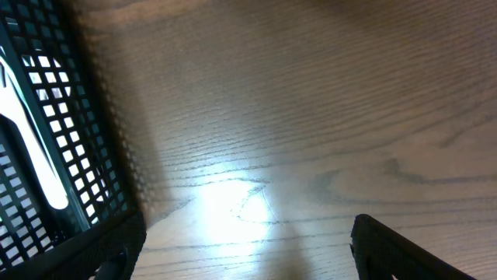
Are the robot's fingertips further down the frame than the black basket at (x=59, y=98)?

yes

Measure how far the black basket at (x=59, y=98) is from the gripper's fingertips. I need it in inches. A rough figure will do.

~8 inches

